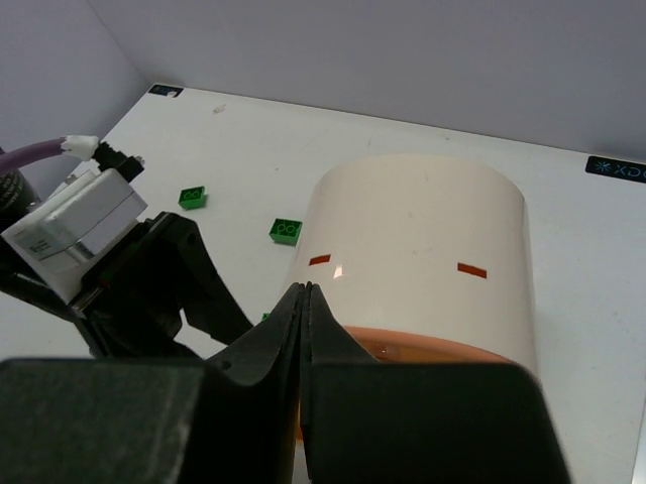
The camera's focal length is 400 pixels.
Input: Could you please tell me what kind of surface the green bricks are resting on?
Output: A white tabletop
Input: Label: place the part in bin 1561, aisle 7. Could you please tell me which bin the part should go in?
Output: Bin 1561
Input: Given point x=540, y=145 and point x=91, y=93, return the one closer to the camera. Use a full sentence.
Output: Of point x=540, y=145 and point x=91, y=93, the shallower in depth is point x=540, y=145.
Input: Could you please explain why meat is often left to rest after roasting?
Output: Resting helps the meat hold on to its juices, so it stays moist when it is carved.
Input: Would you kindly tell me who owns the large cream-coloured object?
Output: I'm sorry, but I can't tell from the photo who owns it.
Input: what depth is the cream tub at pixel x=424, y=252 at
I need it in meters. Use a full sentence.
Output: Seen from the camera, the cream tub at pixel x=424, y=252 lies at a depth of 0.286 meters.
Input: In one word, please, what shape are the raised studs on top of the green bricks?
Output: Round
Input: Which is the more distant of point x=562, y=413 and point x=382, y=125? Use a full sentence.
Output: In terms of distance to the camera, between point x=562, y=413 and point x=382, y=125 the larger belongs to point x=382, y=125.
